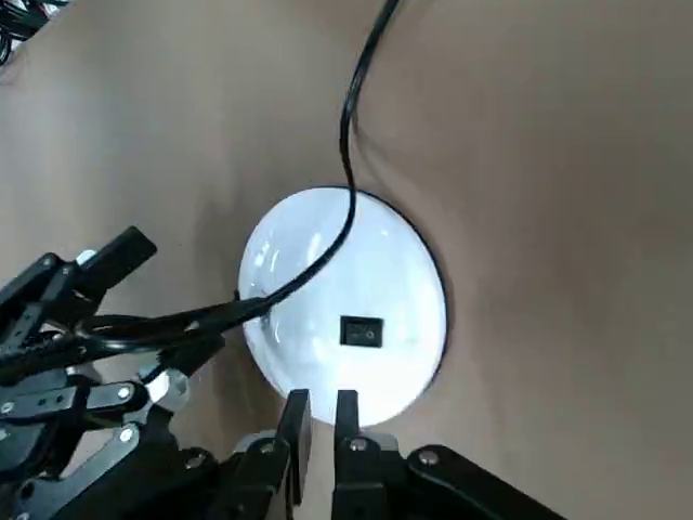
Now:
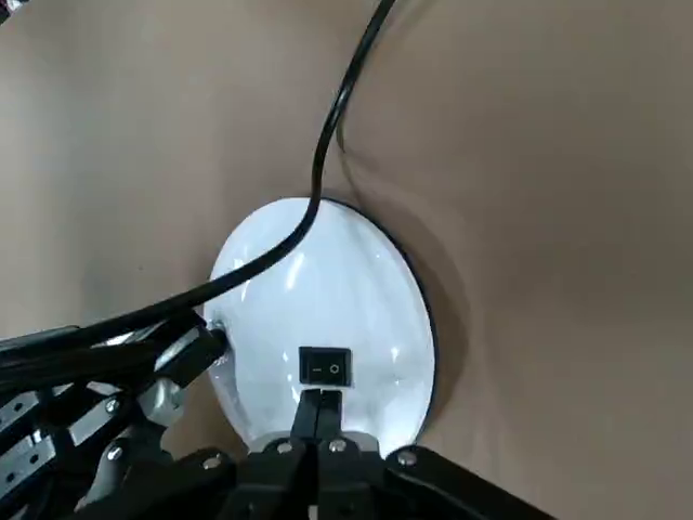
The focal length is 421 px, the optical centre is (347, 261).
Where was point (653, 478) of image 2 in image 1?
[629, 400]
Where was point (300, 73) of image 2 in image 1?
[318, 63]
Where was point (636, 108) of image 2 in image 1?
[612, 84]
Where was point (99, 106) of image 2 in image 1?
[135, 101]
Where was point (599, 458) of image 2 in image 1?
[585, 387]
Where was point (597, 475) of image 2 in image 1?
[584, 401]
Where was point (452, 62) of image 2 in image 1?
[453, 49]
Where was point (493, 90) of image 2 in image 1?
[489, 73]
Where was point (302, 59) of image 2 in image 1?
[320, 50]
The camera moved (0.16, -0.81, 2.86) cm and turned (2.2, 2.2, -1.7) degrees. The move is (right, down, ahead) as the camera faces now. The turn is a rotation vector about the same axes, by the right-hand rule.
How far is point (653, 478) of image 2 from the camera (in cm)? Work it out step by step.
In image 1: (629, 400)
Lens distortion: small
With the camera's turn undone = (629, 400) rotated by (-2.2, -2.2, 1.7) degrees = (605, 423)
Disparity in y = 423 - 478 = -55 px
Pixels from centre = 423 - 261 = 162 px
Depth = (focal length * move down - pixels from centre * move ahead) / disparity = (421 * (-0.81) - 162 * 2.86) / (-55) = (-341.01 - 463.32) / (-55) = -804.33 / (-55) = 14.6 cm
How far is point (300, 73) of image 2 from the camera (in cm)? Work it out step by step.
In image 1: (318, 63)
Lens distortion: small
With the camera's turn undone = (318, 63) rotated by (-2.2, -2.2, 1.7) degrees = (308, 81)
Disparity in x = 308 - 300 = 8 px, too small to triangulate
Estimated depth: about 20.8 cm
